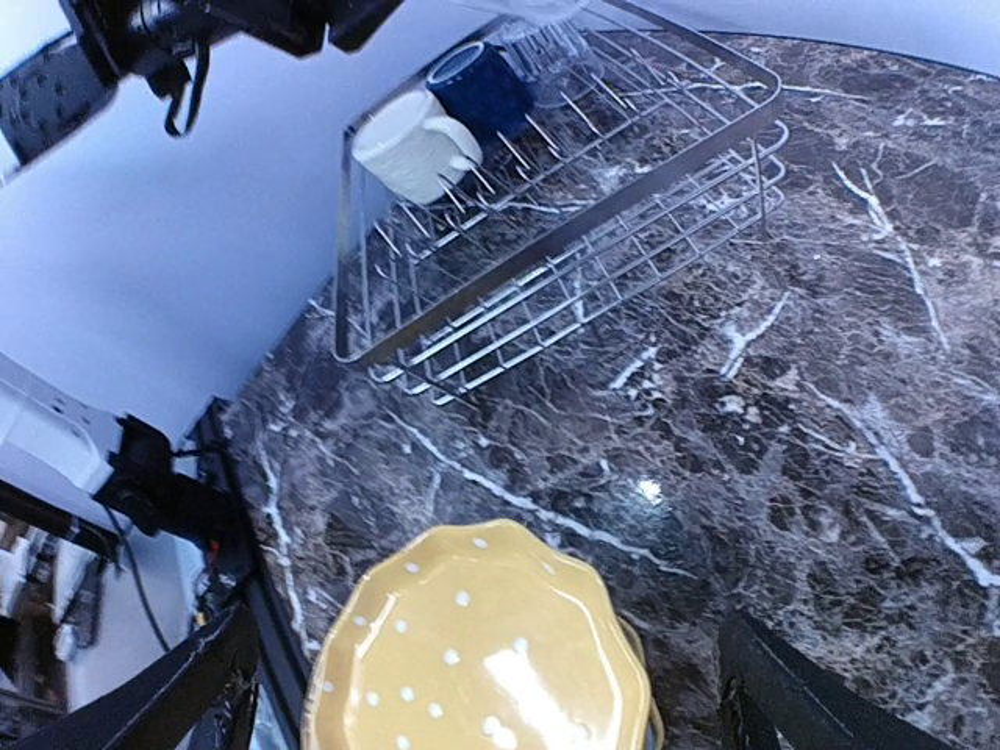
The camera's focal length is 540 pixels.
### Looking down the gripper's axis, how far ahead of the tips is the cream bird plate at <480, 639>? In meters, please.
Something like 0.093 meters.

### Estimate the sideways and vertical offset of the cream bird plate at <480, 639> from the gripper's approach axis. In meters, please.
You'd move 0.003 meters left and 0.123 meters down.

